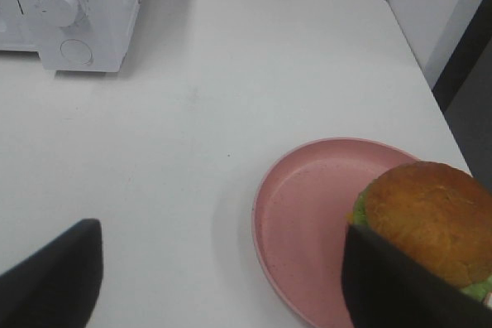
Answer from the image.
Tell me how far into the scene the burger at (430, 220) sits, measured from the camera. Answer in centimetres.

The image puts the burger at (430, 220) at a depth of 29.9cm.

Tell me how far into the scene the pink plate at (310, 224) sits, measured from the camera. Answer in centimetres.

The image puts the pink plate at (310, 224) at a depth of 39.5cm.

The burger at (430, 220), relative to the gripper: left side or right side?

From the hand's current position, the burger at (430, 220) is to the right.

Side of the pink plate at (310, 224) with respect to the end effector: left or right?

In this image, the pink plate at (310, 224) sits on the gripper's right.

